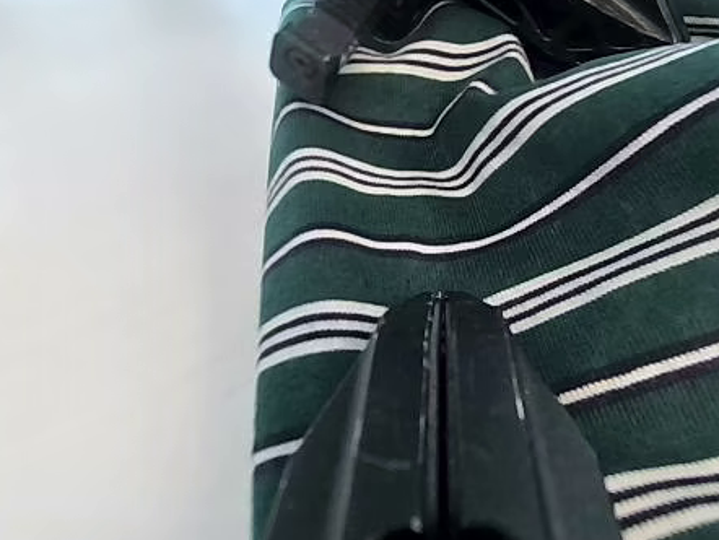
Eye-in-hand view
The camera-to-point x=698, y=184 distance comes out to 82 millimeters.
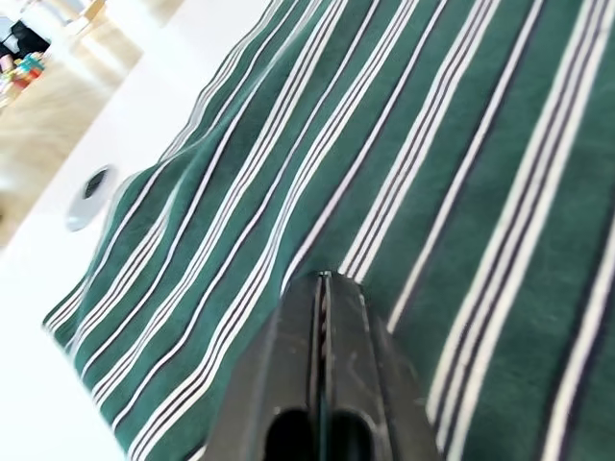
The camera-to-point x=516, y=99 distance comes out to 87 millimeters.
